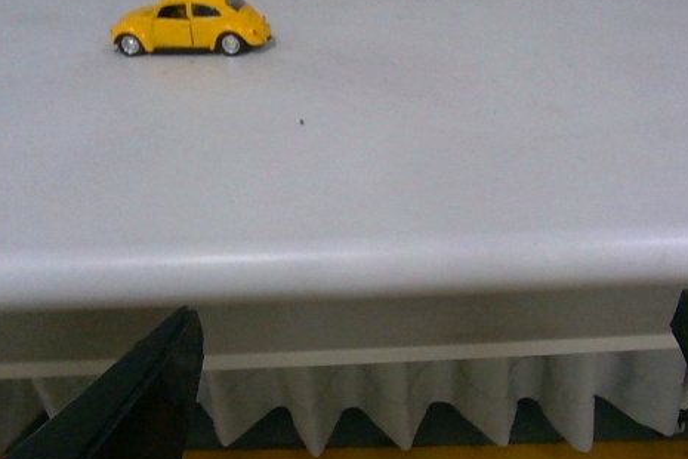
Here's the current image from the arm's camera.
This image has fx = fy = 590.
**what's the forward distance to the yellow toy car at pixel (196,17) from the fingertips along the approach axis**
0.381 meters

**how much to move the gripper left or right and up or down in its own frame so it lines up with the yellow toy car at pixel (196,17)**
0.141 meters left; 0.050 meters down

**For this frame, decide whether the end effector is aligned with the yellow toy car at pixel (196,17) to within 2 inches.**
No

